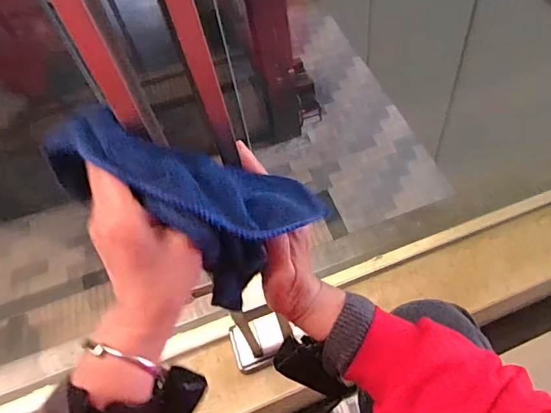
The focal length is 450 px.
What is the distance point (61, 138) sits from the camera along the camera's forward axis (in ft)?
1.10

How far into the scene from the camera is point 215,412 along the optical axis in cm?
74.3

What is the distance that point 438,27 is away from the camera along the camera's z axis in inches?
77.11

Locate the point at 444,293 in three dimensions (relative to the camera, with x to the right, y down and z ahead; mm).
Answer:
(296, 152, 764)

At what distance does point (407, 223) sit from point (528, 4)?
1.03 metres

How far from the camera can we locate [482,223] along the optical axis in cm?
82.8

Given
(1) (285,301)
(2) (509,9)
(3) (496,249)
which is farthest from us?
(2) (509,9)

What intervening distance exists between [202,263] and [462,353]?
0.23 meters

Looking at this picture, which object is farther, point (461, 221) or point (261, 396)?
point (461, 221)

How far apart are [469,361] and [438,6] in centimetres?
196.5

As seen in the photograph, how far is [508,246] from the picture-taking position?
817 mm

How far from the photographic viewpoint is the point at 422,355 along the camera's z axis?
37.0cm

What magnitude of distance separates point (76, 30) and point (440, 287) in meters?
0.70

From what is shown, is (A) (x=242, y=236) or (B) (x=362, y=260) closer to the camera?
(A) (x=242, y=236)

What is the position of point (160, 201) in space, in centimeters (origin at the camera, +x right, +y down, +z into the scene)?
(-7.6, -0.4, 31.7)

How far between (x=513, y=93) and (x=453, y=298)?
1.15m

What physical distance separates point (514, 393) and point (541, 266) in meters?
0.54

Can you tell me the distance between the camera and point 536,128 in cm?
151.1

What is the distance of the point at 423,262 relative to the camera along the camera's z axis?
81.6 centimetres

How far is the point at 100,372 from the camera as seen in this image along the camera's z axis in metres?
0.31

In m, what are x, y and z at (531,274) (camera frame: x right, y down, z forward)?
(0.468, 0.124, 0.780)

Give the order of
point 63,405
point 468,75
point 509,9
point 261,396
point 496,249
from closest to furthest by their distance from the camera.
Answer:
point 63,405, point 261,396, point 496,249, point 509,9, point 468,75

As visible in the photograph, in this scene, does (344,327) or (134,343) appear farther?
(344,327)
